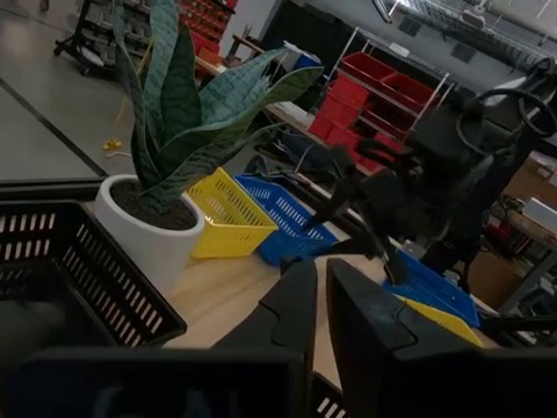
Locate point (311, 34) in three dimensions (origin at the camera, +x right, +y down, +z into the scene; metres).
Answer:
(0.349, -1.832, 3.934)

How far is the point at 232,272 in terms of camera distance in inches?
17.47

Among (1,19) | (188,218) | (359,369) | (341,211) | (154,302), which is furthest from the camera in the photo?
(1,19)

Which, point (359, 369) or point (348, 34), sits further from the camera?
point (348, 34)

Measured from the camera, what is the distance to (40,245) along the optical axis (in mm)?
295

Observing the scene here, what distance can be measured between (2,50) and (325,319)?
141.48 inches

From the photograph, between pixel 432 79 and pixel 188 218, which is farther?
pixel 432 79

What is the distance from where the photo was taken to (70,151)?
2.164 m

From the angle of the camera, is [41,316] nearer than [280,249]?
Yes

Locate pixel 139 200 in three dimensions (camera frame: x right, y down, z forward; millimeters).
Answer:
(-110, -7, 301)

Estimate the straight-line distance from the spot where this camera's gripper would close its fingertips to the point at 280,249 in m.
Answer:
0.376

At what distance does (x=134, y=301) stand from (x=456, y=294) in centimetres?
57.7

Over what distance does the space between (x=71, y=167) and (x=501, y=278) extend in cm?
241.2

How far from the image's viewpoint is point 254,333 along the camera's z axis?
0.063 m

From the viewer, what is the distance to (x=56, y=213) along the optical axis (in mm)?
285

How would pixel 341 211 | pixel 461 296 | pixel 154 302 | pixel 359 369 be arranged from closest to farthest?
pixel 359 369 → pixel 154 302 → pixel 341 211 → pixel 461 296

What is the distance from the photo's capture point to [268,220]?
0.461 meters

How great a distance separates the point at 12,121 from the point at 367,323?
2.622m

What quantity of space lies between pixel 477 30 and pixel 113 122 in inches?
138.03

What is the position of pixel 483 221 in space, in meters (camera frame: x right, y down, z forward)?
(0.369, 0.022, 0.661)

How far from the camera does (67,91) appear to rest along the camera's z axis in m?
2.884

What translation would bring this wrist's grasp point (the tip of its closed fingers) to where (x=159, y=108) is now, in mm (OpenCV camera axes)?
(-100, -93, 167)

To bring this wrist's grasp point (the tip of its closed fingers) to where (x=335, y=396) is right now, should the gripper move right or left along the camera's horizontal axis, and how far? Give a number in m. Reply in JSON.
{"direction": "right", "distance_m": 0.030}

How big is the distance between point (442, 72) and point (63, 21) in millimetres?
4024

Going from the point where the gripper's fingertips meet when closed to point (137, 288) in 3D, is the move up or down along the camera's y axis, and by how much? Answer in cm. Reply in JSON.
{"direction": "down", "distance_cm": 3.7}

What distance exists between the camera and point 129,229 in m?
0.289

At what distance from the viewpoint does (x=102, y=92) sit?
3.256 meters
